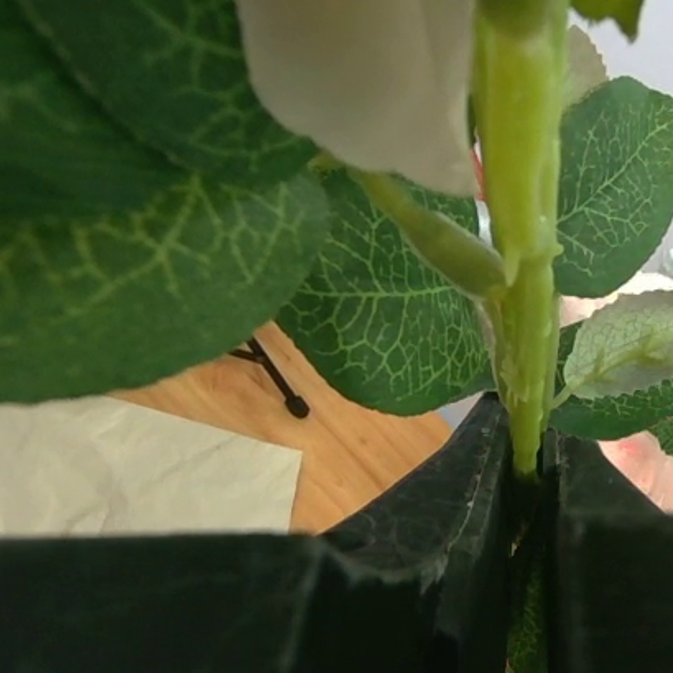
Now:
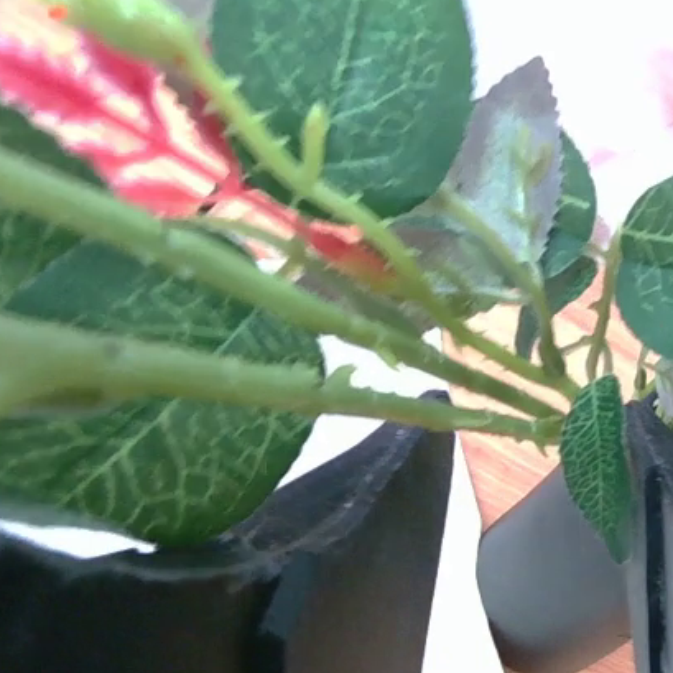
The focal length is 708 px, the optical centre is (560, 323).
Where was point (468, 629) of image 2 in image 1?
out of view
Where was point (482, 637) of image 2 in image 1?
out of view
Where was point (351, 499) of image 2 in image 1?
on the gripper
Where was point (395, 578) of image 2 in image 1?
on the gripper
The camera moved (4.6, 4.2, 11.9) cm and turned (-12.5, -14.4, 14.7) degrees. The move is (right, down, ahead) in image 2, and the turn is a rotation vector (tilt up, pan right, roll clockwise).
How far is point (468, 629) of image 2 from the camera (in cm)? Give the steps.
In image 1: out of view, so can't triangulate
Depth ≈ 38.5 cm
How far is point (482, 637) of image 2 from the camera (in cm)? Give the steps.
In image 1: out of view, so can't triangulate
Depth ≈ 37.3 cm
